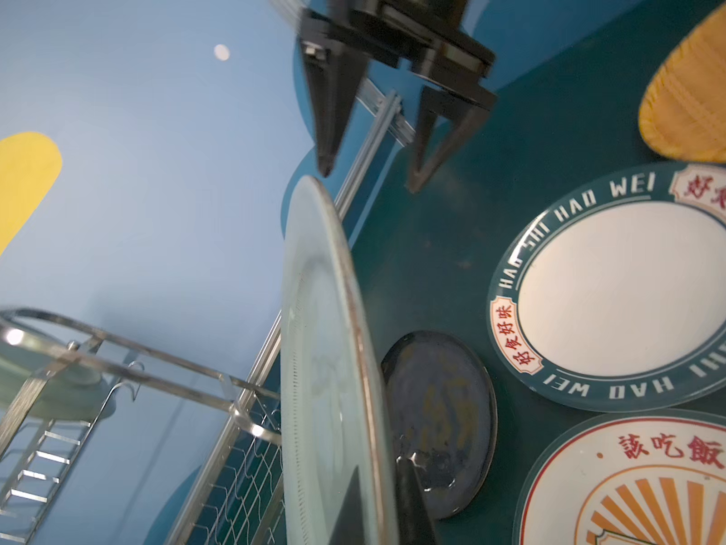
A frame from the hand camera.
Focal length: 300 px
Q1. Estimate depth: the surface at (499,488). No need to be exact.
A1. roughly 23 cm

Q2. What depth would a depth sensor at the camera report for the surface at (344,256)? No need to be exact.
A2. roughly 9 cm

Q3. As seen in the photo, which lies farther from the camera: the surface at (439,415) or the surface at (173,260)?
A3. the surface at (173,260)

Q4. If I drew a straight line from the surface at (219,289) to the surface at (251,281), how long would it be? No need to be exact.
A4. roughly 6 cm

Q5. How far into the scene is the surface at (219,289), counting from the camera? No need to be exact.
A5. roughly 62 cm

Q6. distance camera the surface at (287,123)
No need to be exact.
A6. roughly 70 cm

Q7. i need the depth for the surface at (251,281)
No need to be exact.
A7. roughly 65 cm

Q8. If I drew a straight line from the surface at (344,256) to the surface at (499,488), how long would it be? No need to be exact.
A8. roughly 25 cm

